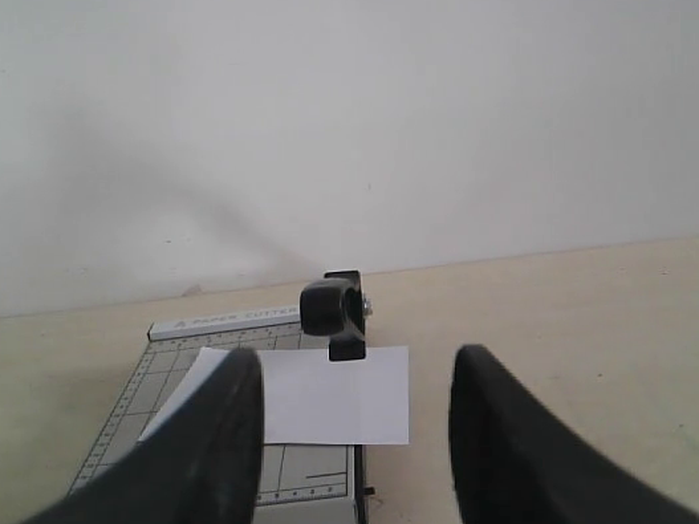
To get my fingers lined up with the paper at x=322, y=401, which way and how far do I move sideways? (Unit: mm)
My estimate is 22 millimeters left.
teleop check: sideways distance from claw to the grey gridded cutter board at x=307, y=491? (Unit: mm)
27 millimeters left, approximately.
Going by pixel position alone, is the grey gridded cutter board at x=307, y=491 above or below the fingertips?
In the photo, the grey gridded cutter board at x=307, y=491 is below the fingertips.
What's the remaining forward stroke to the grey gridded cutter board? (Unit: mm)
I'd say 197 millimeters.
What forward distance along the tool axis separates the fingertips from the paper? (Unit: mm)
Still 281 millimeters.
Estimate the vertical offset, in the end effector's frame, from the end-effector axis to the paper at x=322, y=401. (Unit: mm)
The gripper should go 207 millimeters down.
